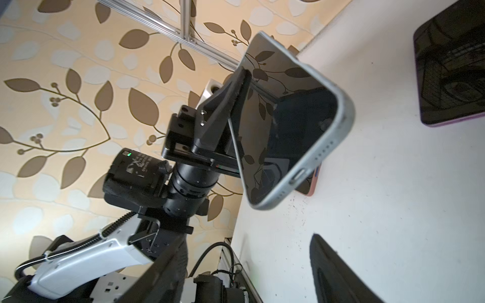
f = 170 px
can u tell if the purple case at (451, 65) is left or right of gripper right
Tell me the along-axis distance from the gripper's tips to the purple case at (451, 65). approximately 15.5 cm
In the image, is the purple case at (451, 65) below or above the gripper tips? above
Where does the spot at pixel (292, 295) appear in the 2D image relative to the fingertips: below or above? below
